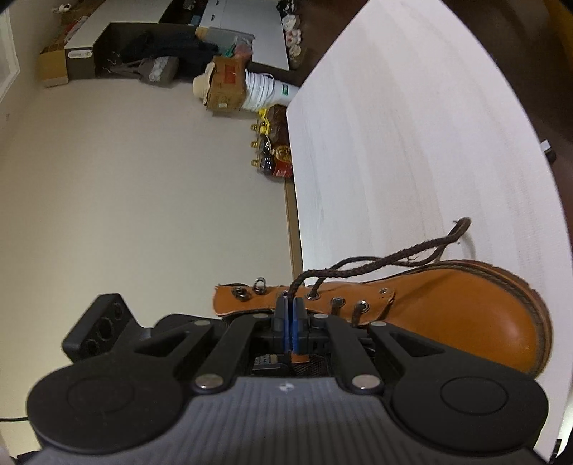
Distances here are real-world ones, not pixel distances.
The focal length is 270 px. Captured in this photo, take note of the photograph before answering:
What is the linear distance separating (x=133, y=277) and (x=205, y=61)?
177.4cm

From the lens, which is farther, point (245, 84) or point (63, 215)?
point (245, 84)

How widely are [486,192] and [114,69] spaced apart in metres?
2.533

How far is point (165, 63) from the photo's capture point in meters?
1.615

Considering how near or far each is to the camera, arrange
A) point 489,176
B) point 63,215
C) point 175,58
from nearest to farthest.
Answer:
point 489,176 < point 63,215 < point 175,58

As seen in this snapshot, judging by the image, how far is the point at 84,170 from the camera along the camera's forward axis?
137.0 centimetres

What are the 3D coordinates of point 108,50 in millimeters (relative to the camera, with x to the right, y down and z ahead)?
(-1525, -1673, 1433)

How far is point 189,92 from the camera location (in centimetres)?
182.4

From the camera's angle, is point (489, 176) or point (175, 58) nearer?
point (489, 176)

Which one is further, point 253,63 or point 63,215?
point 253,63

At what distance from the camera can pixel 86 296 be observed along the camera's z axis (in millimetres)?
1243

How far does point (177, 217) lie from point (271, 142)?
81.8cm

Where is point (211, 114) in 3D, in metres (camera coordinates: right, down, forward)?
(-0.591, -1.030, 1.866)

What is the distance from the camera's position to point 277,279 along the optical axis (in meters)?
1.828

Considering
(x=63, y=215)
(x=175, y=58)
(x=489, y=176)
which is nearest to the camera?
(x=489, y=176)

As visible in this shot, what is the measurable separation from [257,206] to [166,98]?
1164 mm

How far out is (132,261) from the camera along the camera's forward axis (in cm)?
142.9

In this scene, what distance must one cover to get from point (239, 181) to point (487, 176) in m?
1.810

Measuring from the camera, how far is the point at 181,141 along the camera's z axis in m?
1.719

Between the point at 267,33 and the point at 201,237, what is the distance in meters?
1.864

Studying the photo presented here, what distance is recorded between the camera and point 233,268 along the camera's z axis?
5.602ft

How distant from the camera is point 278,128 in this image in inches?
68.22

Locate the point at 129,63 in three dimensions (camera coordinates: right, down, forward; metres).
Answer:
(-1.309, -1.524, 1.553)
